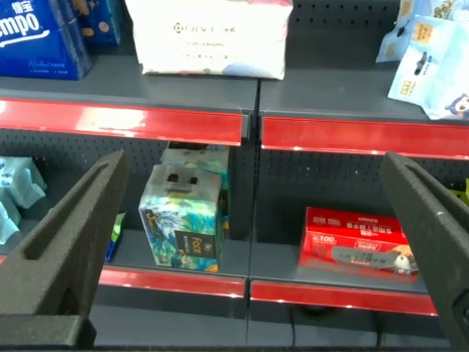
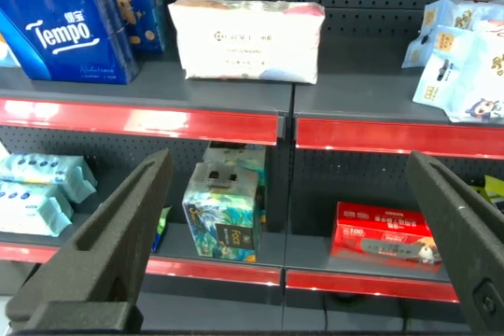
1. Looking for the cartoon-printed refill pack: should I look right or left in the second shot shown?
Right.
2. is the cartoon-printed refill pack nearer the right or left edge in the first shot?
Left.
